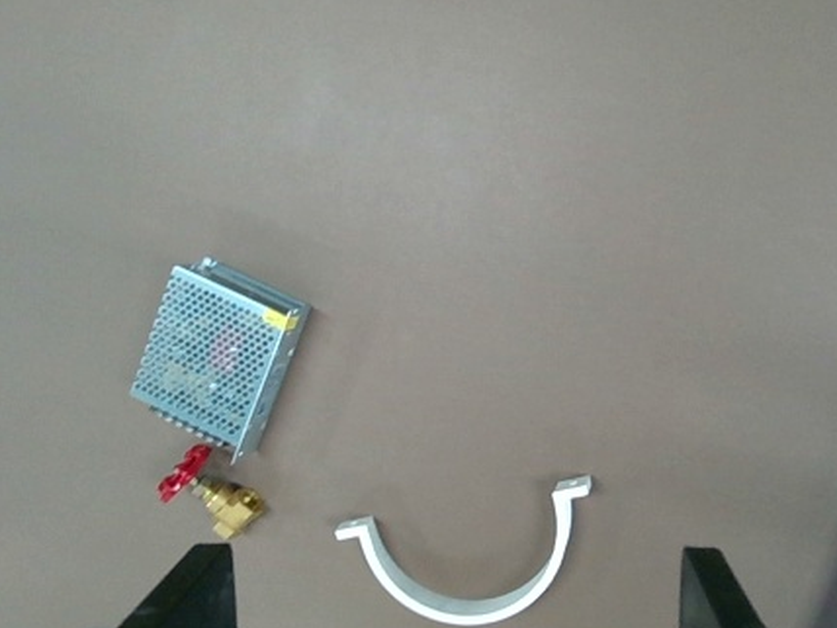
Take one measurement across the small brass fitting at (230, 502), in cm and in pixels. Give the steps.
Real span ≈ 4.7 cm
Edges: (217, 479), (246, 528)
Apparent span = √((246 - 217)² + (528 - 479)²) = 57 px
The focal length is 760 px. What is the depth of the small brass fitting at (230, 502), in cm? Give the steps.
Depth = focal length · real span / apparent span = 760 · 4.7 / 57 = 62.7 cm
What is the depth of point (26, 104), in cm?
61.8
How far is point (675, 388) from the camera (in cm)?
55.3
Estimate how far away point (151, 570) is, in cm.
63.4
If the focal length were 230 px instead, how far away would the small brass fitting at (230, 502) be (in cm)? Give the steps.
Depth = focal length · real span / apparent span = 230 · 4.7 / 57 = 19.0 cm
